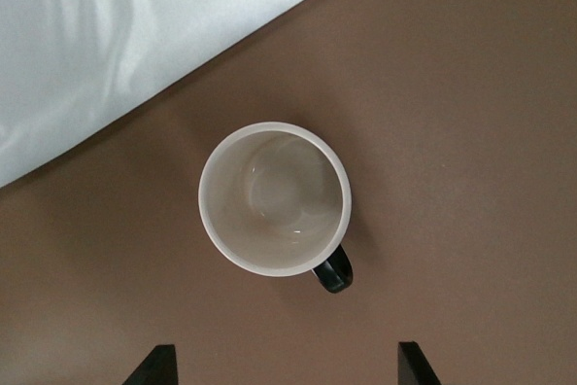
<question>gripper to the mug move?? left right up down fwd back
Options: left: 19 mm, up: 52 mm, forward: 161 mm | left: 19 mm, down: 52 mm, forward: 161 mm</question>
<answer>left: 19 mm, up: 52 mm, forward: 161 mm</answer>
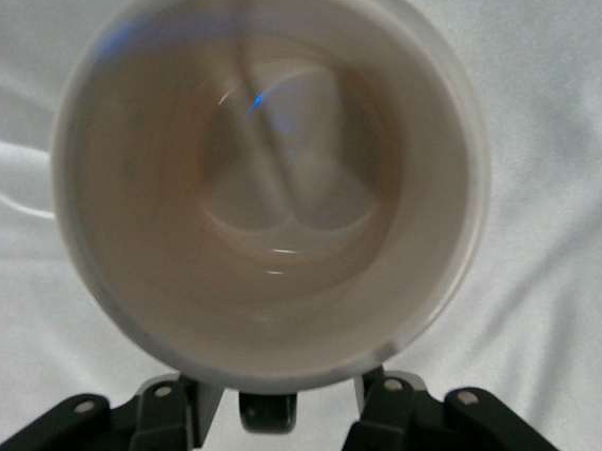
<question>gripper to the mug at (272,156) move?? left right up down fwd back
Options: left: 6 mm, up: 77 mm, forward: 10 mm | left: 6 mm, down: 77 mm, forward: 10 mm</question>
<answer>left: 6 mm, up: 77 mm, forward: 10 mm</answer>
